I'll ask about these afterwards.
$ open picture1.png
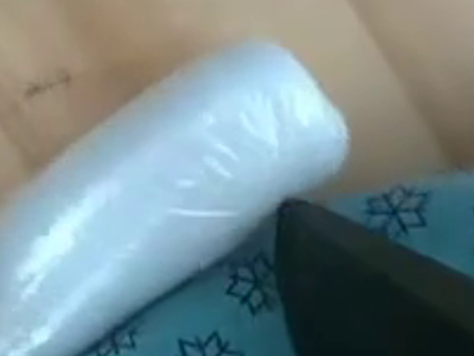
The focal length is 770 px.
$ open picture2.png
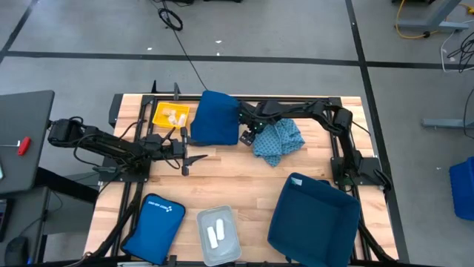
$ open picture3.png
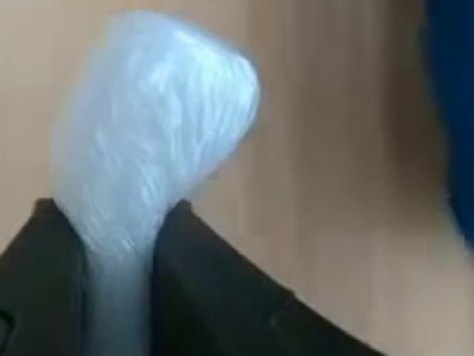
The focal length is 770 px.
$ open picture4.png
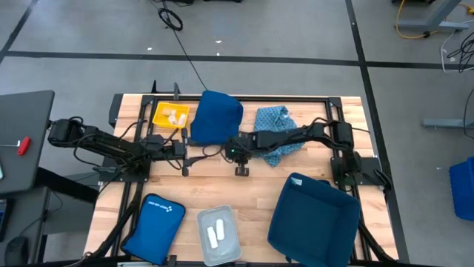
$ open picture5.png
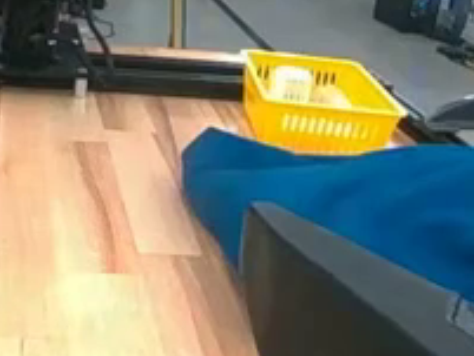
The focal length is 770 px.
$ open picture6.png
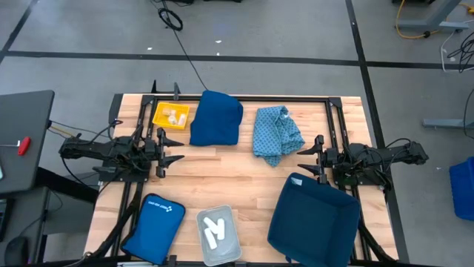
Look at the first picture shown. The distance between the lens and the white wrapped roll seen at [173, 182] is 10.3 cm.
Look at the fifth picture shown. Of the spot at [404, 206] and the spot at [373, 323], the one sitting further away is the spot at [404, 206].
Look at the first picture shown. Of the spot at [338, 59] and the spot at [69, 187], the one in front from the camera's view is the spot at [69, 187].
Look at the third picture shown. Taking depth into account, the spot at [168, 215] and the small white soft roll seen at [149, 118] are 1.5 cm apart.
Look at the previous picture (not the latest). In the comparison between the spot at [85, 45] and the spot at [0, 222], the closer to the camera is the spot at [0, 222].
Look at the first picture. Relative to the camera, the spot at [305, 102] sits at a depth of 10.8 cm.
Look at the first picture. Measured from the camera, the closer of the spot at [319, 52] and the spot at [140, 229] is the spot at [140, 229].
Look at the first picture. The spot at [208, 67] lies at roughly 10.8 cm from the camera.
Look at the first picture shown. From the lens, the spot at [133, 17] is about 11.8 cm away.
